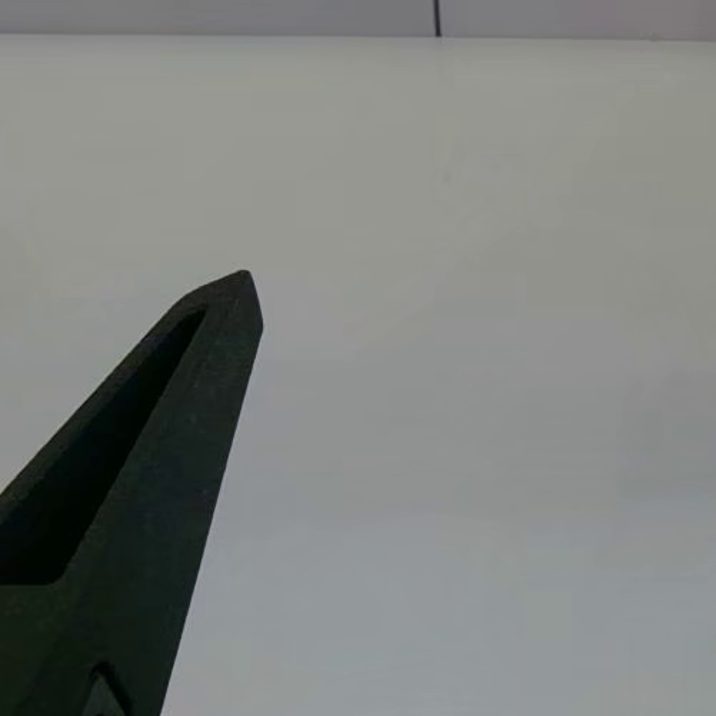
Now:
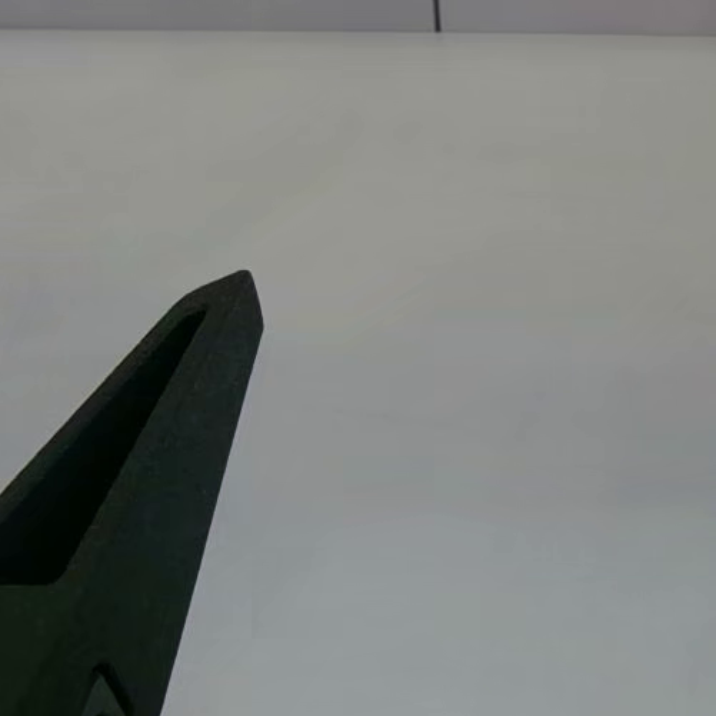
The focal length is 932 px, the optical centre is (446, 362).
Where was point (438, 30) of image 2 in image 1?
[438, 35]
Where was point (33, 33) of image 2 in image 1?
[35, 37]
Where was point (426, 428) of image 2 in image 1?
[427, 428]
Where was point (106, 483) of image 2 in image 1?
on the gripper
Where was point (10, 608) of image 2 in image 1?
on the gripper
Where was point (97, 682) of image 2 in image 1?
on the gripper
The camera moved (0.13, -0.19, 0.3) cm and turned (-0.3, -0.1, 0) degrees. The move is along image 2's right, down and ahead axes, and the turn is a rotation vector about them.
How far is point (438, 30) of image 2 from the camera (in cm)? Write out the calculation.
Match in image 1: (438, 35)
Lens distortion: small
Corrected for the turn = (438, 35) rotated by (0.3, 0.1, 0) degrees = (440, 30)
Parallax in x = 440 - 438 = 2 px, too small to triangulate
Depth by eye ≈ 70.2 cm
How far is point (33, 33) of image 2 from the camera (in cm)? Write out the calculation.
Match in image 1: (35, 37)
Lens distortion: too large to triangulate
Depth by eye ≈ 71.2 cm
